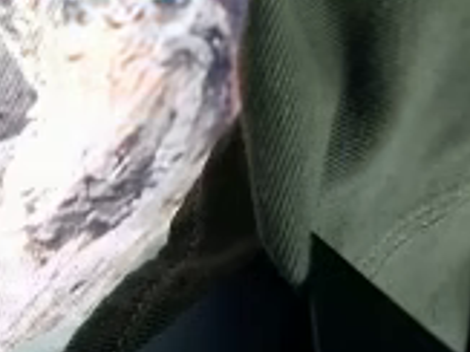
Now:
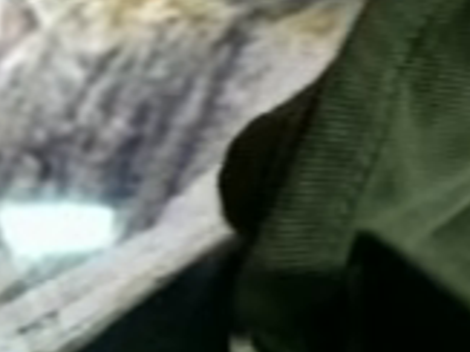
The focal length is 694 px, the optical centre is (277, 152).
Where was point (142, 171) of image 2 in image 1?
out of view
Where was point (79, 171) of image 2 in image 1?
out of view
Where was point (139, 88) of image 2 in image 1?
out of view
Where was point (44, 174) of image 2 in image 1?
out of view
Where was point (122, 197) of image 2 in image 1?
out of view
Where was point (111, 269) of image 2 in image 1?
out of view
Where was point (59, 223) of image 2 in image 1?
out of view
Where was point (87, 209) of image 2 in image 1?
out of view
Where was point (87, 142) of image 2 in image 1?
out of view
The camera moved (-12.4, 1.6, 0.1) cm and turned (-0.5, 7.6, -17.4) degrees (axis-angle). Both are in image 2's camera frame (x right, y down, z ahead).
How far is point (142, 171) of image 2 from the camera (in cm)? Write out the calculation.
In image 1: out of view, so can't triangulate
Depth ≈ 16.9 cm
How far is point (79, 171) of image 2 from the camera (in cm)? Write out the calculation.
In image 1: out of view, so can't triangulate
Depth ≈ 16.0 cm
